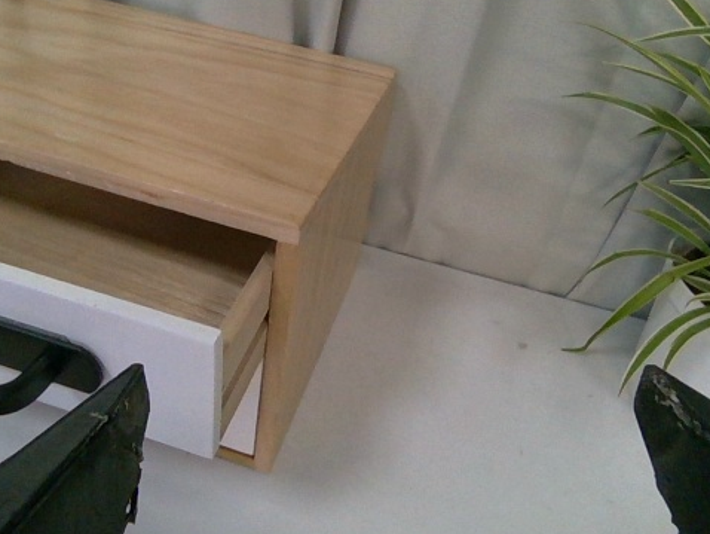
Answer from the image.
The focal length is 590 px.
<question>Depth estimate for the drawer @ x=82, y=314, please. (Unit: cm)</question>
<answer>24.4 cm.</answer>
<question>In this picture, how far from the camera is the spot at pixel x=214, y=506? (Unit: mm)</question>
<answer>386 mm.</answer>
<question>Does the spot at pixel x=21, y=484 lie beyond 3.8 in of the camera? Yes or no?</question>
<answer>No.</answer>
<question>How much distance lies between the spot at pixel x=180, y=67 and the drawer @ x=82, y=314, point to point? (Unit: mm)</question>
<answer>246 mm.</answer>
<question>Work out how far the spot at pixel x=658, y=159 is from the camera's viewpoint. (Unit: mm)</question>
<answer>493 mm.</answer>
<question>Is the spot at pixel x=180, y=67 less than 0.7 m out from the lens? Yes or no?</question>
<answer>Yes.</answer>
